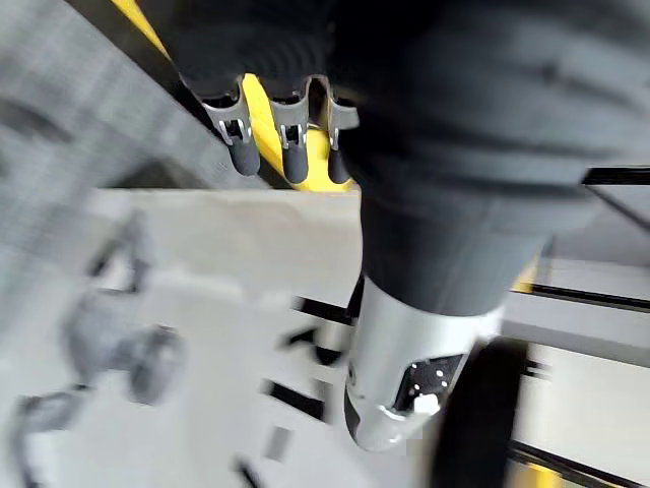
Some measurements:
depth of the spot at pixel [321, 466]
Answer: It's 212 millimetres away.
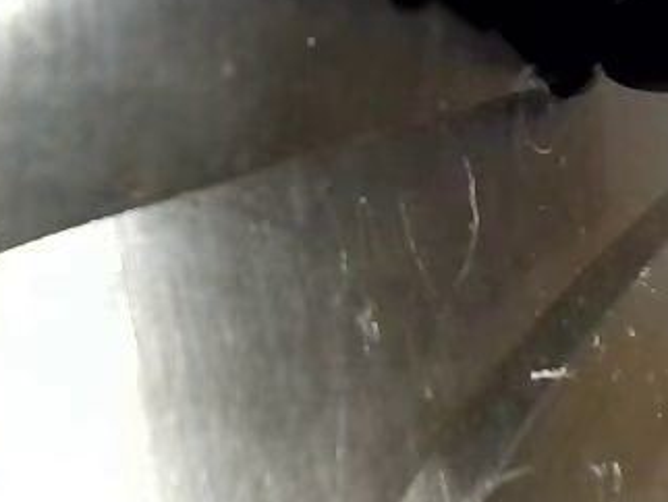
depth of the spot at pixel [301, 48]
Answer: It's 97 millimetres away.
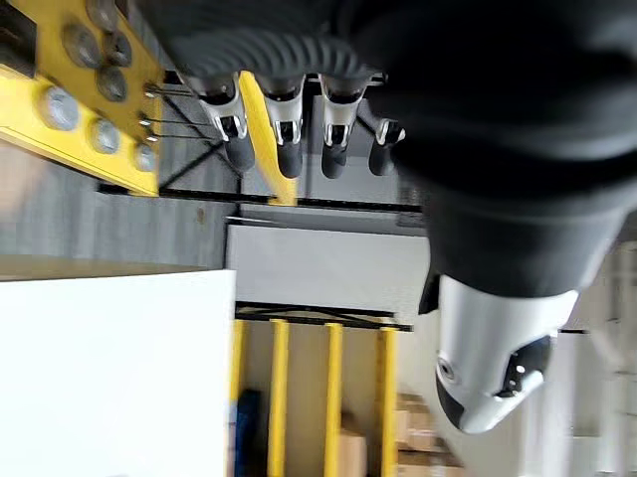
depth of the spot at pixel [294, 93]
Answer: It's 120 millimetres away.
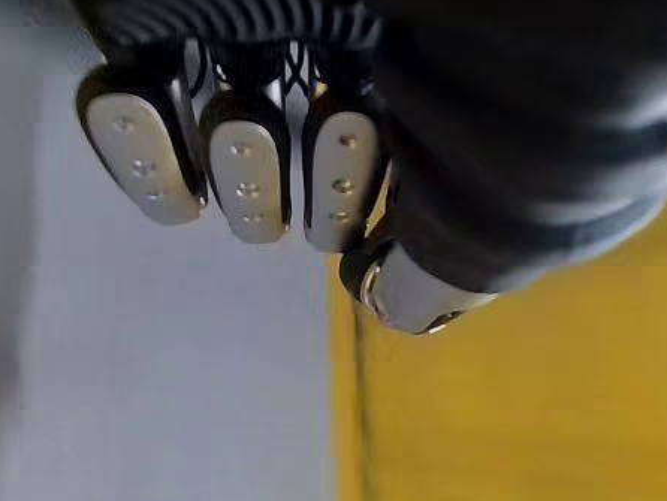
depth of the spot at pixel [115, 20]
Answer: It's 74 millimetres away.
